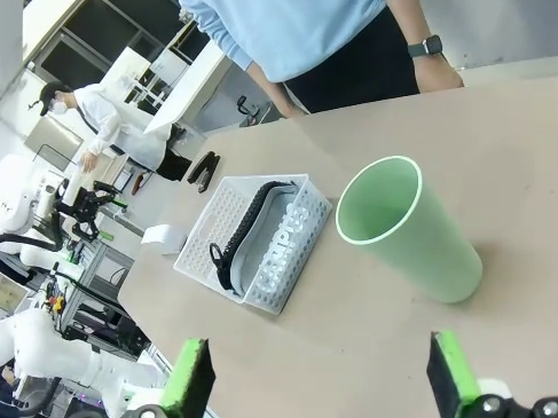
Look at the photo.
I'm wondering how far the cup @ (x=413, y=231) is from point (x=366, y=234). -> About 7.2 cm.
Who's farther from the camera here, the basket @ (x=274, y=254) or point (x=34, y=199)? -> Point (x=34, y=199).
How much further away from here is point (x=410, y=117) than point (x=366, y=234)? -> About 23.5 cm.
